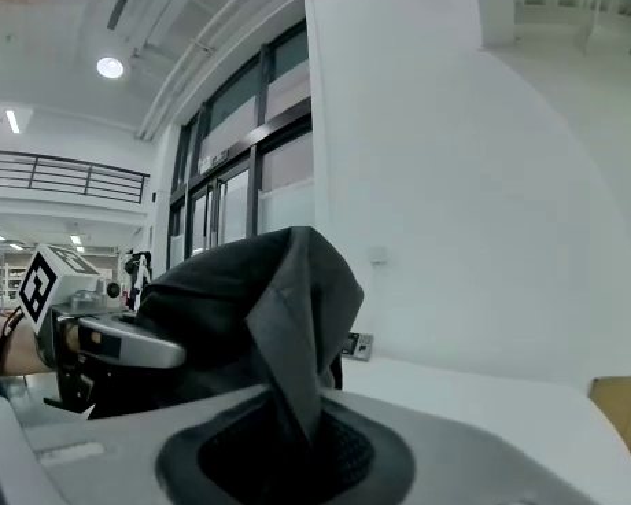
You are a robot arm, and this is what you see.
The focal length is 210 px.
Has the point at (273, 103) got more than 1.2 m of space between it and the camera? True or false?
True
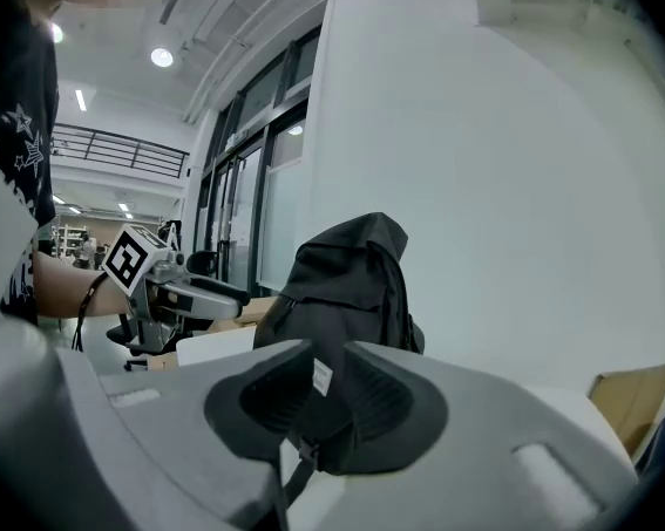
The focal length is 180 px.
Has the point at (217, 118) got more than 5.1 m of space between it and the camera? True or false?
False
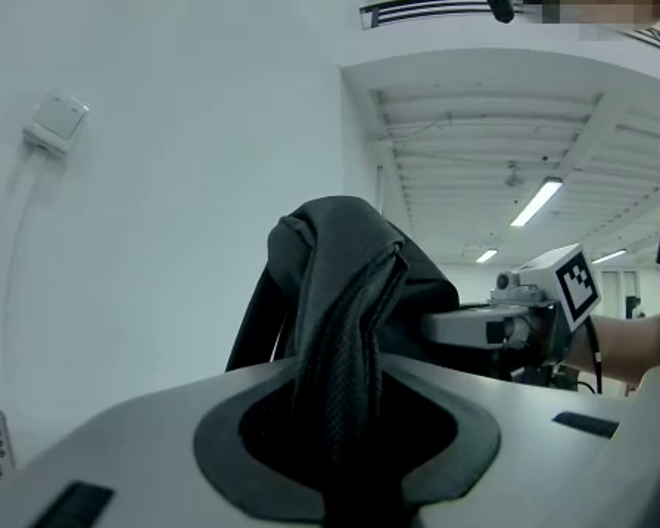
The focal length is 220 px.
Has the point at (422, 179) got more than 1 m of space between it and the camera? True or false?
True
